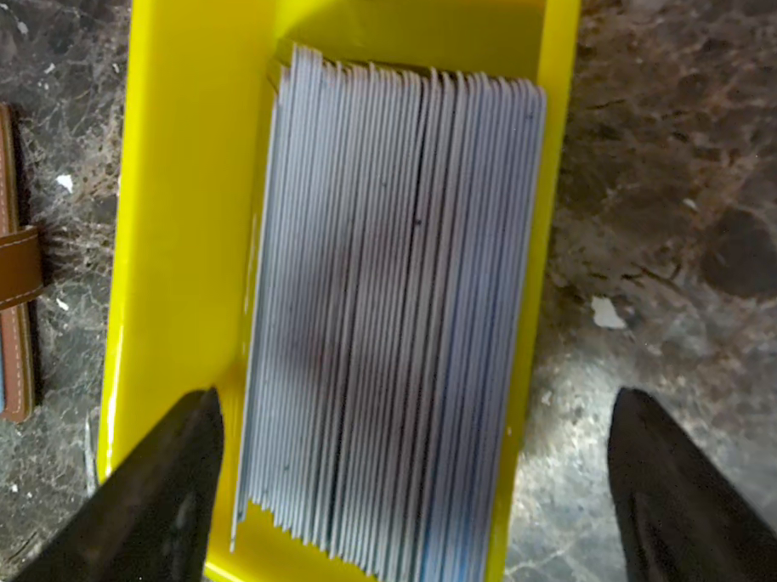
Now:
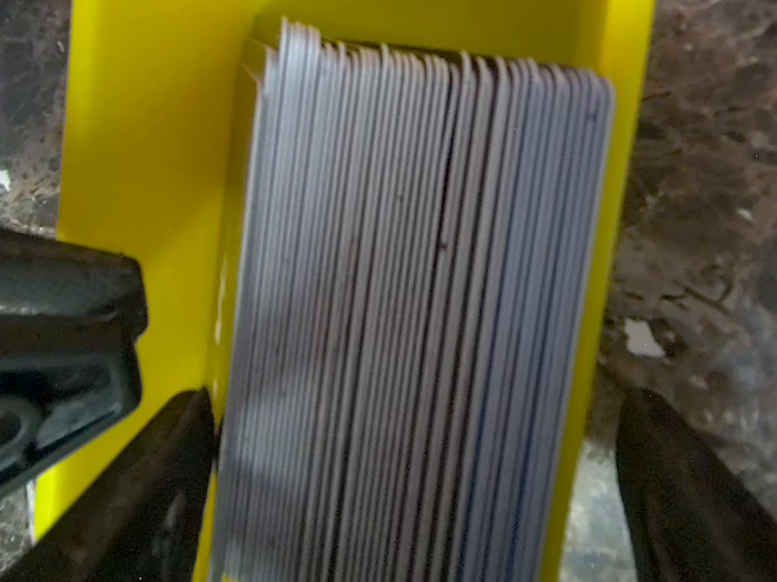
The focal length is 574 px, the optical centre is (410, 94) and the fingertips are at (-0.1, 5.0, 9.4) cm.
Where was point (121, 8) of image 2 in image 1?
[169, 39]
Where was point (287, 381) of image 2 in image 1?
[298, 334]
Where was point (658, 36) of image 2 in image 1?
[613, 52]
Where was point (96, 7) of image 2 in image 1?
[148, 38]
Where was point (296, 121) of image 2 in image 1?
[303, 126]
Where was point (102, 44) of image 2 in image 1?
[153, 68]
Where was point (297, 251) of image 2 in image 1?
[305, 228]
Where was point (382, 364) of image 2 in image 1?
[372, 317]
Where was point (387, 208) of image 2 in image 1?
[374, 193]
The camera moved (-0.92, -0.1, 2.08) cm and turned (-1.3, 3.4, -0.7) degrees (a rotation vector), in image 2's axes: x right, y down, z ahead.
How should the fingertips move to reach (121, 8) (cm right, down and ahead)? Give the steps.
Match in image 1: (169, 39)
Lens distortion: small, but non-square pixels can throw off triangulation
Depth ≈ 10.5 cm
Right of the camera = (x − centre x) × depth / focal length = (121 − 410) × 10.5 / 574 = -5.3 cm
Down from the camera = (y − centre y) × depth / focal length = (8 − 94) × 10.5 / 574 = -1.6 cm
From the fingertips = (right, down, depth) − fingertips = (-5.3, -1.6, 10.5) − (-0.1, 5.0, 9.4) = (-5.2, -6.6, 1.1) cm
Would the fingertips close on that exact spot? no
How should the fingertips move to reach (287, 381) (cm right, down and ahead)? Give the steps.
Match in image 1: (298, 334)
Lens distortion: small
Corrected for the turn = (298, 334) rotated by (1.3, -3.4, 0.7) degrees = (261, 320)
Disparity in y = 320 − 381 = -61 px
Pixels from centre = 320 − 94 = 226 px
Depth = (focal length × move down − pixels from centre × move ahead) / disparity = (574 × (-0.1) − 226 × 2.08) / (-61) = (-57.4 − 470.08) / (-61) = -527.48 / (-61) = 8.6 cm
Right of the camera ≈ -1.8 cm
Down from the camera ≈ 4.0 cm
From the fingertips = (right, down, depth) − fingertips = (-1.8, 4.0, 8.6) − (-0.1, 5.0, 9.4) = (-1.7, -1.0, -0.8) cm
Would the fingertips close on that exact spot? maybe
